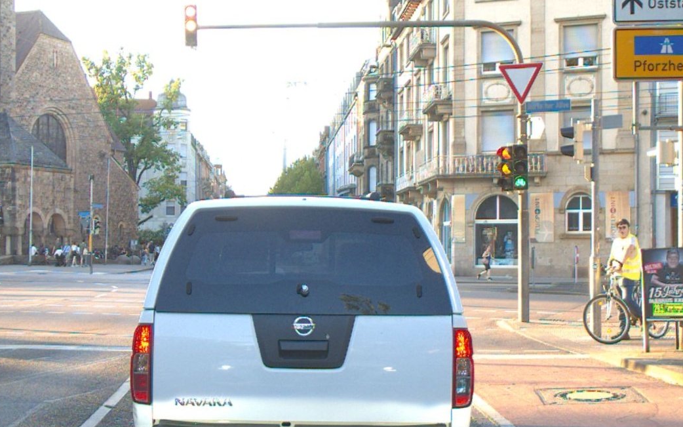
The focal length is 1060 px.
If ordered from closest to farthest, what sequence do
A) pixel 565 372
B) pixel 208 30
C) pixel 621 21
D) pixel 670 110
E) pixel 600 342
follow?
pixel 565 372, pixel 621 21, pixel 600 342, pixel 208 30, pixel 670 110

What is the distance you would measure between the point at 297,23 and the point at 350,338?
16.6m

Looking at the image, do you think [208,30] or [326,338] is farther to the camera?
[208,30]

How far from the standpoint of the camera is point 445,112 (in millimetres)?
52745

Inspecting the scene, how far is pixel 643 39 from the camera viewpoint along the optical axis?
1334 cm

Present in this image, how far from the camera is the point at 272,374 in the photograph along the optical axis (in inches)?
204

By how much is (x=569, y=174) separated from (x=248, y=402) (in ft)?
151

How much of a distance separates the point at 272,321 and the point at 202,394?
49 cm

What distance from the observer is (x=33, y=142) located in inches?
3079

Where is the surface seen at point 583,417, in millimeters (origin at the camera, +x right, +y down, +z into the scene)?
(2127, 1717, 9350)

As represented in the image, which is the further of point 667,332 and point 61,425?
point 667,332

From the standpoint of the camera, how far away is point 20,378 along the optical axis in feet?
37.8

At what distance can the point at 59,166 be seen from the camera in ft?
258

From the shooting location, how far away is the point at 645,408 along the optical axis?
965 cm

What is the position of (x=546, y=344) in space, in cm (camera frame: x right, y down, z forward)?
(301, 183, 1559)

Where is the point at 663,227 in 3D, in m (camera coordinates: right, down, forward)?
(14.61, 0.61, 48.50)

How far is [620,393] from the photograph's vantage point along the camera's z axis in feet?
34.4

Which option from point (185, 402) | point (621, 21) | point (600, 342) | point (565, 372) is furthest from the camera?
point (600, 342)

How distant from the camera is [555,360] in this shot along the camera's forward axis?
1320 cm

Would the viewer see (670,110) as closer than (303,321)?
No

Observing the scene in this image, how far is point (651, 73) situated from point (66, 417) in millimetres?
8277

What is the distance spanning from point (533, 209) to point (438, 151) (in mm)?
8139

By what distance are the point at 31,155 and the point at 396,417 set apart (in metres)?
75.0
